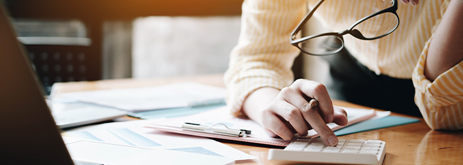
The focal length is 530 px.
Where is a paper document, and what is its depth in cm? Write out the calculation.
Position in the image: (249, 123)
Opposite edges: (148, 127), (386, 115)
Size in pixels = √((386 − 148)² + (127 − 115)²) = 238 px
True size ≈ 29.1 cm
Depth = focal length × true size / size in pixels = 530 × 29.1 / 238 = 64.8 cm
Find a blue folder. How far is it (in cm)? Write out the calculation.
Position in the image: (376, 125)
Opposite edges: (334, 132), (418, 119)
Size in pixels = √((418 − 334)² + (132 − 119)²) = 85 px
True size ≈ 10.2 cm
Depth = focal length × true size / size in pixels = 530 × 10.2 / 85 = 63.6 cm
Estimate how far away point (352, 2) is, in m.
0.70
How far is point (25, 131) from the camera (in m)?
0.36
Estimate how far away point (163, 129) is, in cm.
58.2
